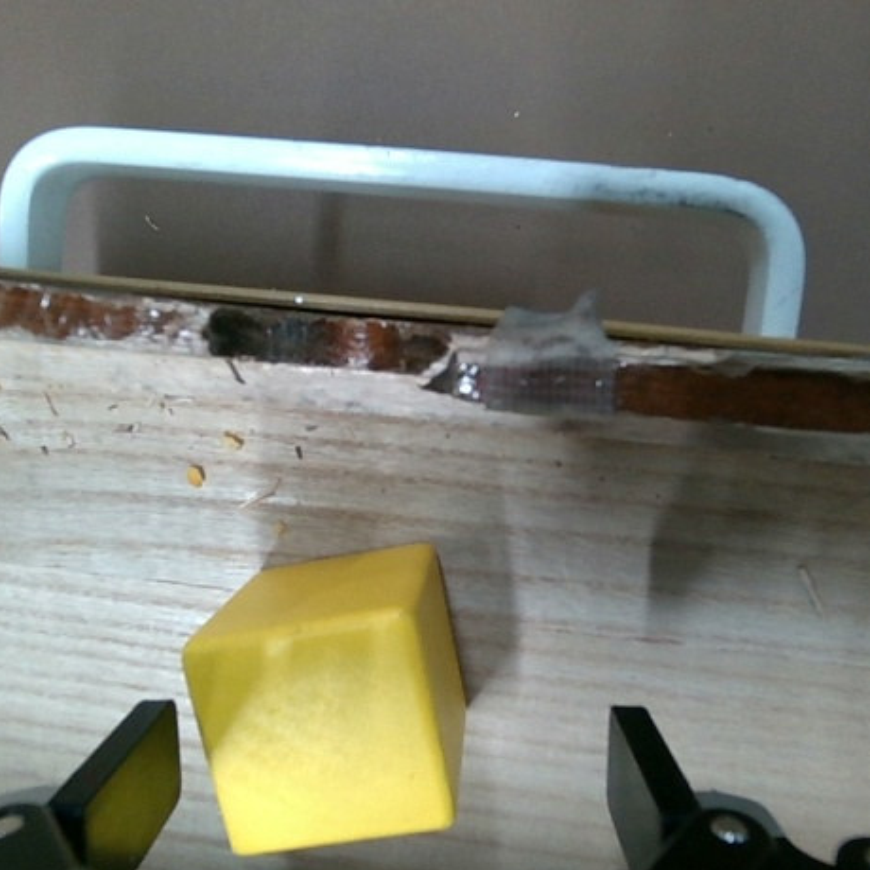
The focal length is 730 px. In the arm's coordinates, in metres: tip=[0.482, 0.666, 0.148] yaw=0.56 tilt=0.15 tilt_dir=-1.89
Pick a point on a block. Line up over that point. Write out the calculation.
Block: pixel (330, 702)
Going straight down, the gripper lands at: (400, 723)
Error right in the picture ≈ -0.011 m
Error up in the picture ≈ 0.014 m
Picture right, in the arm's axes = (cos(yaw), sin(yaw)) = (cos(0.56), sin(0.56)) = (0.847, 0.531)
Picture up, in the arm's axes = (-sin(yaw), cos(yaw)) = (-0.531, 0.847)
Move = error right × picture right + error up × picture up = -0.011 × (0.847, 0.531) + 0.014 × (-0.531, 0.847) = (-0.017, 0.006) m
Goal = tip + move = (0.482, 0.666) + (-0.017, 0.006) = (0.465, 0.672) m
Length of the move = √((-0.017)² + 0.006²) = 0.018 m
Lined up before moving (within 0.02 m)? 0.018 < 0.02, so yes
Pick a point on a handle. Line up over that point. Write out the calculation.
Handle: pixel (388, 167)
Going straight down, the gripper lands at: (400, 723)
Error right in the picture ≈ 0.000 m
Error up in the picture ≈ 0.118 m
Picture right, in the arm's axes = (cos(yaw), sin(yaw)) = (cos(0.56), sin(0.56)) = (0.847, 0.531)
Picture up, in the arm's axes = (-sin(yaw), cos(yaw)) = (-0.531, 0.847)
Move = error right × picture right + error up × picture up = 0.000 × (0.847, 0.531) + 0.118 × (-0.531, 0.847) = (-0.063, 0.100) m
Goal = tip + move = (0.482, 0.666) + (-0.063, 0.100) = (0.419, 0.766) m
Length of the move = √((-0.063)² + 0.100²) = 0.118 m
Lined up before moving (within 0.02 m)? 0.118 ≥ 0.02, so no
